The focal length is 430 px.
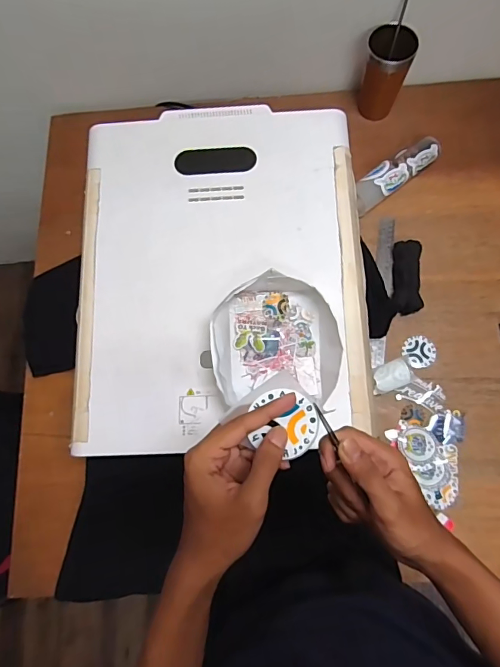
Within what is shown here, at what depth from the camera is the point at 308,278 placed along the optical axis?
23.48 inches

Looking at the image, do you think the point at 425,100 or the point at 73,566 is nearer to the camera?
the point at 73,566

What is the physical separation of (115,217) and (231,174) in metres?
0.185

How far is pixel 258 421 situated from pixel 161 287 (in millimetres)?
323

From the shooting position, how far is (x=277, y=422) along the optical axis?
0.362 meters

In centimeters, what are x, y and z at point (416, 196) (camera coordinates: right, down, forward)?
(31.3, -25.8, 81.0)

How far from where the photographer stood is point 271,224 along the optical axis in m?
0.618

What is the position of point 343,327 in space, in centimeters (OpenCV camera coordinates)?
(12.7, -0.8, 58.3)

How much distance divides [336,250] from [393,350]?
0.246 metres

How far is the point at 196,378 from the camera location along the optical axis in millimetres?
579

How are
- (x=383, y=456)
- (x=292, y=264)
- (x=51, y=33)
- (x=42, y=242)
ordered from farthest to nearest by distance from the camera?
(x=51, y=33), (x=42, y=242), (x=292, y=264), (x=383, y=456)

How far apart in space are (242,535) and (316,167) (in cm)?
51.3

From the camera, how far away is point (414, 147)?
31.40 inches

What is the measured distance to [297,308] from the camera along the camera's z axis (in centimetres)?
58.4

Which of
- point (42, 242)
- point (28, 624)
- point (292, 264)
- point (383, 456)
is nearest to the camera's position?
point (383, 456)

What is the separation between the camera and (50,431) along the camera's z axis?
72.8cm

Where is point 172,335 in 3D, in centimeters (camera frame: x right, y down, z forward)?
(-10.7, 0.2, 59.6)

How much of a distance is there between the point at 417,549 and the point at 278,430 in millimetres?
144

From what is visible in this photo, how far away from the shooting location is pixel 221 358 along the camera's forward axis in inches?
20.99

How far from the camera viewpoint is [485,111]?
87.5 cm

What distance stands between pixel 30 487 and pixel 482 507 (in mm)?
722

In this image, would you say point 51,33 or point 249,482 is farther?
point 51,33

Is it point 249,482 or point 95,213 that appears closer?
point 249,482
